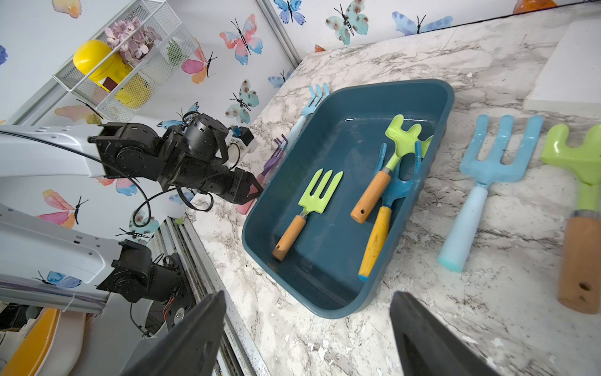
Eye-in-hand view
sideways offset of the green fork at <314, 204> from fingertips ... 2.0 centimeters to the right.
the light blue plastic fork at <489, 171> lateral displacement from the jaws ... 23.9 centimeters to the right.
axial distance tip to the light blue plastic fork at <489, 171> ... 19.0 centimeters.
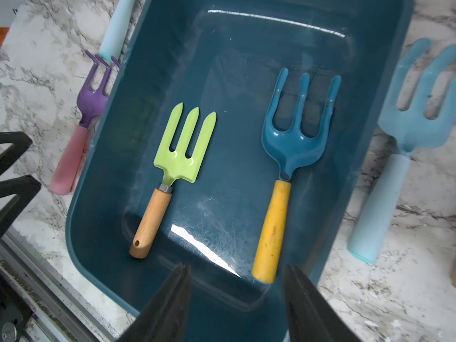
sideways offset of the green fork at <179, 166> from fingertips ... 6.8 centimeters to the left.
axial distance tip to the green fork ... 15.7 centimeters.
